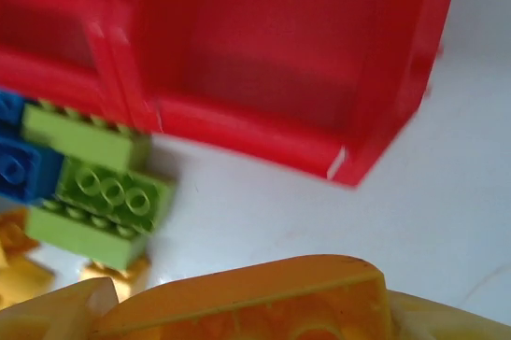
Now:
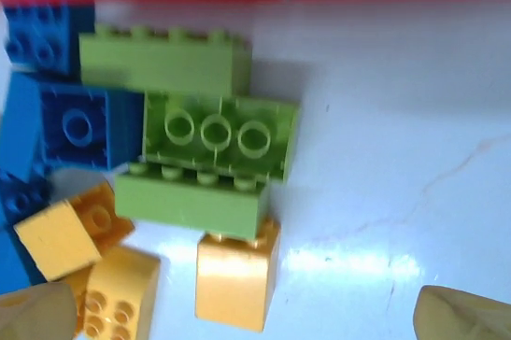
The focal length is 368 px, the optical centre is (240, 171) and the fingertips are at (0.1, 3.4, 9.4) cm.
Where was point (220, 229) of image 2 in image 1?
[102, 259]
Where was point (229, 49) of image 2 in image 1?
[128, 141]
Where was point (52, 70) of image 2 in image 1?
[4, 120]
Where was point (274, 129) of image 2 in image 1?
[156, 197]
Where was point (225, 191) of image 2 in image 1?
[110, 233]
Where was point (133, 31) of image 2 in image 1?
[69, 112]
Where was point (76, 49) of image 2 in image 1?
[22, 113]
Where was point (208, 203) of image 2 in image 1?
[96, 239]
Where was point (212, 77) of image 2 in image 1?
[114, 155]
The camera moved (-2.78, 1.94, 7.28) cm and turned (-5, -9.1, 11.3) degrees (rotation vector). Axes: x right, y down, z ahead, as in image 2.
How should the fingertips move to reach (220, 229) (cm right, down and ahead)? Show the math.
Same point in image 1: (102, 259)
Lens distortion: small
Without the rotation = (102, 259) rotated by (5, 9.1, -11.3) degrees = (182, 241)
Disparity in x = 182 - 220 = -38 px
Pixels from centre = 182 - 240 = -58 px
Depth = (focal length × move right - pixels from centre × move ahead) / disparity = (368 × (-2.78) - (-58) × 7.28) / (-38) = (-1023.04 - (-422.24)) / (-38) = -600.8 / (-38) = 15.8 cm
Right of the camera = (x - centre x) × depth / focal length = (220 - 240) × 15.8 / 368 = -0.9 cm
Down from the camera = (y - centre y) × depth / focal length = (229 - 171) × 15.8 / 368 = 2.5 cm
Offset = (right, down, depth) - fingertips = (-0.9, 2.5, 15.8) - (0.1, 3.4, 9.4) = (-1.0, -0.9, 6.4) cm
Between the fingers? no
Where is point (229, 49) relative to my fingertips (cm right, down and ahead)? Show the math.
Same point in image 1: (128, 141)
Lens distortion: small
Without the rotation = (128, 141) rotated by (5, 9.1, -11.3) degrees = (182, 127)
Disparity in y = 127 - 49 = 78 px
Pixels from centre = 127 - 171 = -44 px
Depth = (focal length × move down - pixels from centre × move ahead) / disparity = (368 × 1.94 - (-44) × 7.28) / 78 = (713.92 - (-320.32)) / 78 = 1034.24 / 78 = 13.3 cm
Right of the camera = (x - centre x) × depth / focal length = (229 - 240) × 13.3 / 368 = -0.4 cm
Down from the camera = (y - centre y) × depth / focal length = (49 - 171) × 13.3 / 368 = -4.4 cm
Offset = (right, down, depth) - fingertips = (-0.4, -4.4, 13.3) - (0.1, 3.4, 9.4) = (-0.5, -7.8, 3.9) cm
Between the fingers? no
